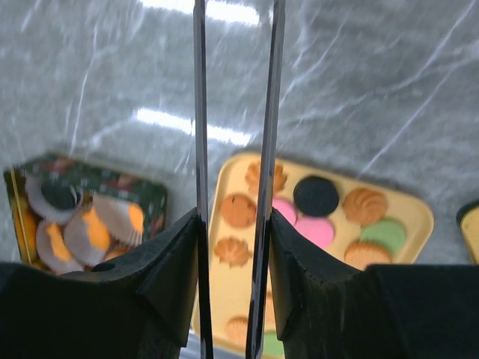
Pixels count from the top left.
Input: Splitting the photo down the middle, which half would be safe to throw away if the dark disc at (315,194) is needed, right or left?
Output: left
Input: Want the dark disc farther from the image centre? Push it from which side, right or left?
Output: left
